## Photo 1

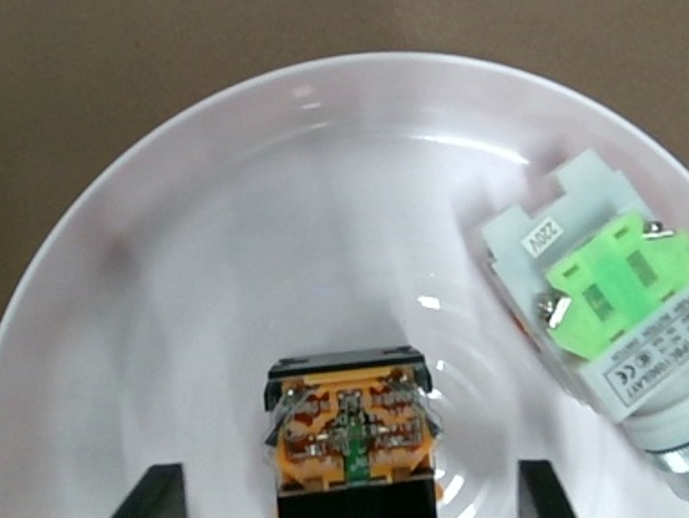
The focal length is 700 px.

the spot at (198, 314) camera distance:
0.167 m
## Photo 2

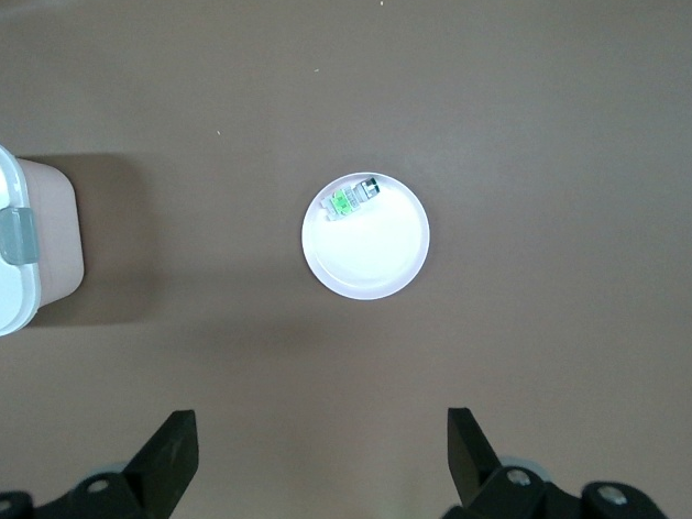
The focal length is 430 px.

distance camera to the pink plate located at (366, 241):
0.633 m
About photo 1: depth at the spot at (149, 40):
0.169 m
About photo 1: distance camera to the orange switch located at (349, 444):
0.145 m
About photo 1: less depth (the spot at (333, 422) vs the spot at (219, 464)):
the spot at (333, 422)
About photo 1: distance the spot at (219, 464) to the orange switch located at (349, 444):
0.040 m
